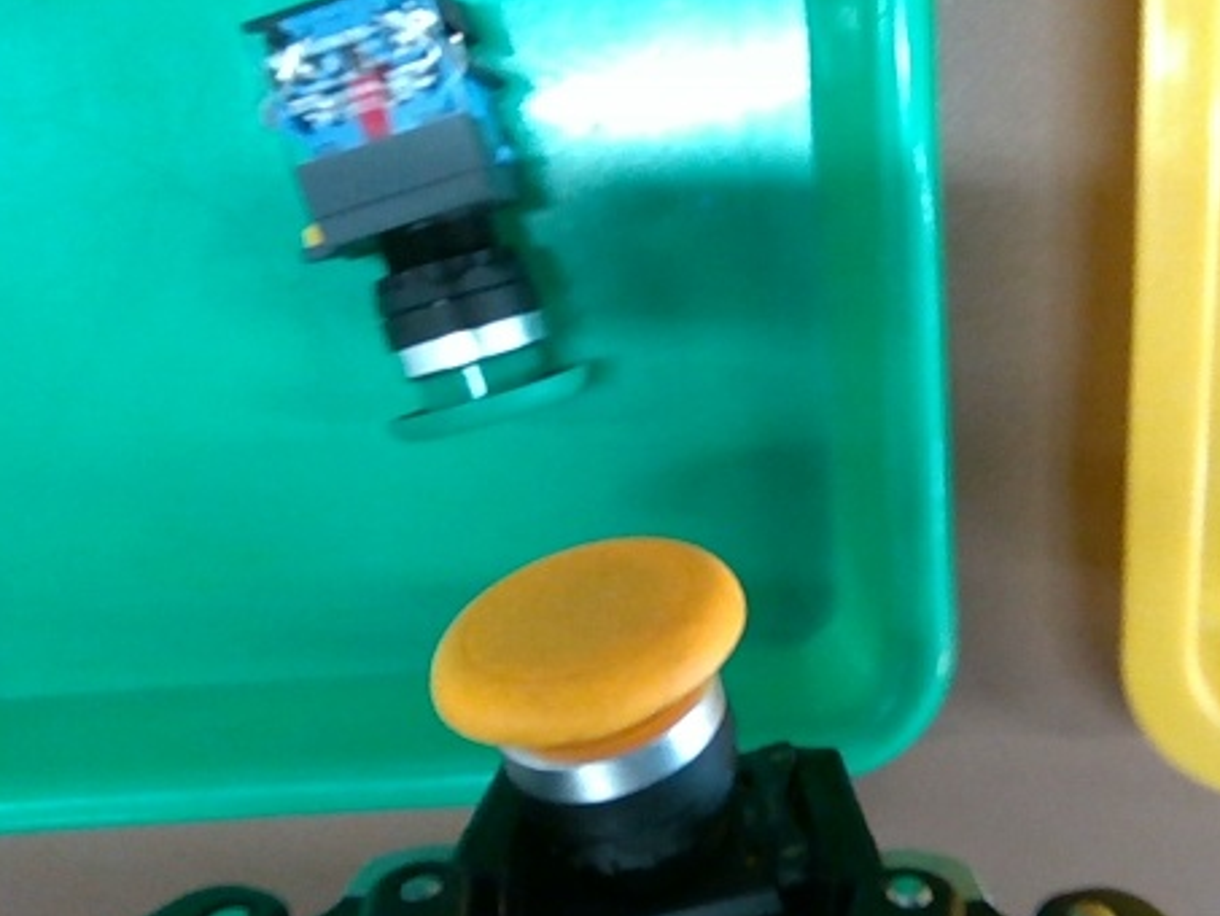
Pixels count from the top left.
Does a 9 centimetres opening suffice to grasp the orange-yellow button across its width? Yes or no? Answer: yes
Find the distance between the orange-yellow button and the camera. Spell it out. Answer: thirteen centimetres
